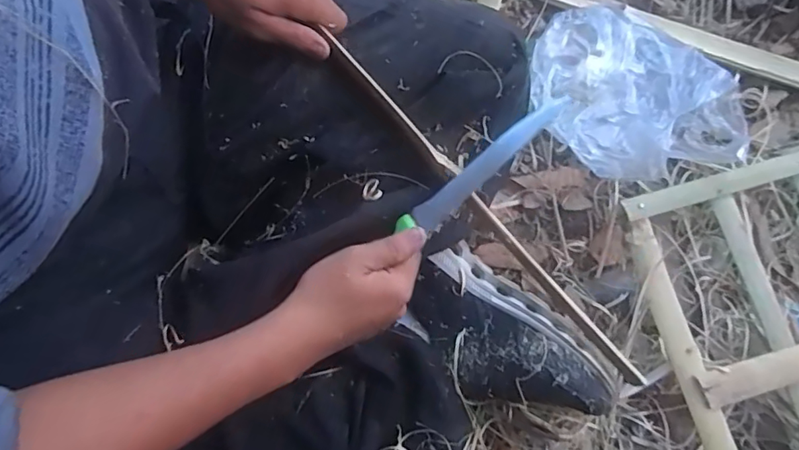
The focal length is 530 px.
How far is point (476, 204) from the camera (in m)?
0.39
